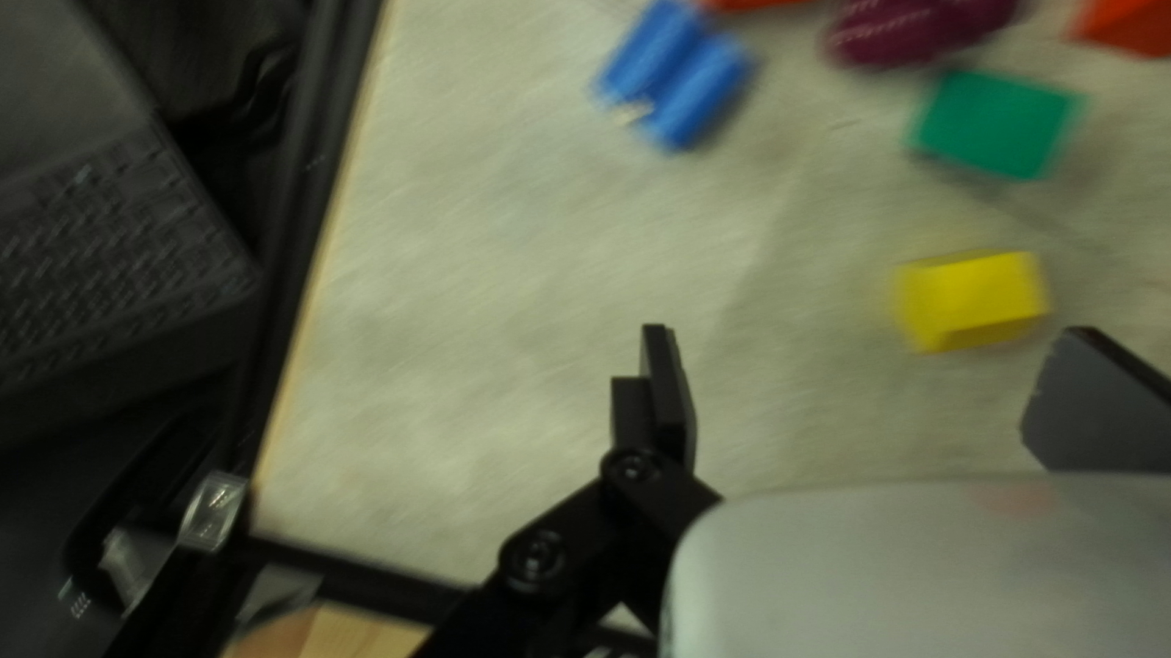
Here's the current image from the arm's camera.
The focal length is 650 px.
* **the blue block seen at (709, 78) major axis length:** 4.2 cm
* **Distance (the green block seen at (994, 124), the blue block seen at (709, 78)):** 9.9 cm
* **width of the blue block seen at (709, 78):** 2.0 cm
